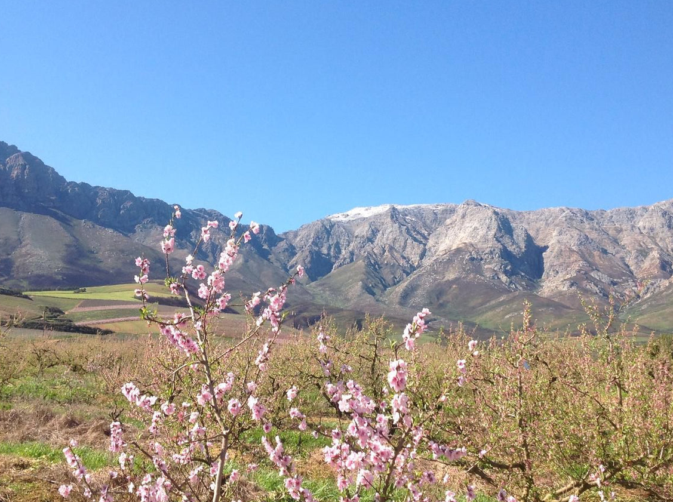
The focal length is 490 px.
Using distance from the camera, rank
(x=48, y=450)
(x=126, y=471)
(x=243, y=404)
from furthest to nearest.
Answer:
(x=48, y=450), (x=126, y=471), (x=243, y=404)

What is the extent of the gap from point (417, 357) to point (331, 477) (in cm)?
543

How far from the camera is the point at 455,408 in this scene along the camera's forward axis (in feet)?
29.7

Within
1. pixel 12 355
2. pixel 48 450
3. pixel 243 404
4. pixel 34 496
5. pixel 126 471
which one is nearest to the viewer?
pixel 243 404

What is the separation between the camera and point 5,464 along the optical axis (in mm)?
9809

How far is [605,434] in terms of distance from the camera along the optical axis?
24.8 feet

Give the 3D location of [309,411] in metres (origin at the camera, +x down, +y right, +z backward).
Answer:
(6.25, -1.05, -18.87)

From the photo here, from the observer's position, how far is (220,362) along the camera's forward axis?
7.87 metres

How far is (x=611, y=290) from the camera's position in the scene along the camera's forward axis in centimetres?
1253

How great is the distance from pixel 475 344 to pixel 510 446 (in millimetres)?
3668

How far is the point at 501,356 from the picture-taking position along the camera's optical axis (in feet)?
29.6

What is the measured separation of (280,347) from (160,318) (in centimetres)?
1809

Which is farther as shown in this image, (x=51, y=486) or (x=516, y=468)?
(x=51, y=486)

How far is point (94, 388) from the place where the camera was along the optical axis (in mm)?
24087

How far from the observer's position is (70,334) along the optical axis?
5595 centimetres

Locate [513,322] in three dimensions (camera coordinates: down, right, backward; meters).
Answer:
(1.78, 4.35, -12.08)

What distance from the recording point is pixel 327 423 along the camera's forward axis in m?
20.2

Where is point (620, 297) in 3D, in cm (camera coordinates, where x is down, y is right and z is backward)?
(110, 660, -1146)

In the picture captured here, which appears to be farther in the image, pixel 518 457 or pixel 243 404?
pixel 518 457

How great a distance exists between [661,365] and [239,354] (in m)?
10.7

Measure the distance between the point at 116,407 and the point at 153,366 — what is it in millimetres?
5367

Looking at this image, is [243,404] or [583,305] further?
[583,305]

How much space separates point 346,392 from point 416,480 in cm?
131
